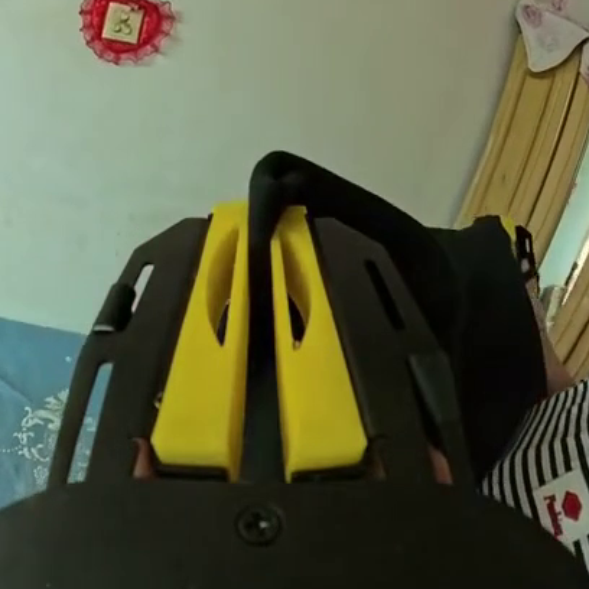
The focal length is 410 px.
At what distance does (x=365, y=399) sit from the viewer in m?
0.075

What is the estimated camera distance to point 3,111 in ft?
3.292

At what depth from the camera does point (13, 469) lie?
2.781ft

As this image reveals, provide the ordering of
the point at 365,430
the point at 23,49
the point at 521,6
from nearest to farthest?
1. the point at 365,430
2. the point at 23,49
3. the point at 521,6

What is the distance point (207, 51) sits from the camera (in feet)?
3.714

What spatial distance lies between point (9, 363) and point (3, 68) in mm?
976

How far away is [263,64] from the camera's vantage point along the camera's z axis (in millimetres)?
1211

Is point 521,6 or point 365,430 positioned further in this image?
point 521,6

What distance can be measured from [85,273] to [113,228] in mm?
214

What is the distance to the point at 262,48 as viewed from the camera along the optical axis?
3.874 feet

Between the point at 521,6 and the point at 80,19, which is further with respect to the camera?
the point at 521,6

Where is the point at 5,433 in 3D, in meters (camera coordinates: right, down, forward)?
(-0.783, 0.424, 0.926)

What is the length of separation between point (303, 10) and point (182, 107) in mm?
538

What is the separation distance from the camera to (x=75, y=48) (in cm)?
98.9

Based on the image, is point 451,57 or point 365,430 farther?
point 451,57

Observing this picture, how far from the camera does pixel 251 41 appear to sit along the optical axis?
1157 mm

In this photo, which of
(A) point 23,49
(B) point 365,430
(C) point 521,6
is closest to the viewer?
(B) point 365,430

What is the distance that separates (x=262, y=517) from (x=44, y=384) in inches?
54.38

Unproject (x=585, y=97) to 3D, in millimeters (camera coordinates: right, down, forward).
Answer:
(1100, -664, 1163)

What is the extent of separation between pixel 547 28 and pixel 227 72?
1.306 m

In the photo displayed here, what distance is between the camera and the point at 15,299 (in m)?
1.342

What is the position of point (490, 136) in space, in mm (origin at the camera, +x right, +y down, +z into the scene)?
(916, -688, 1653)

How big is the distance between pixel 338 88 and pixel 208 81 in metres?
0.476
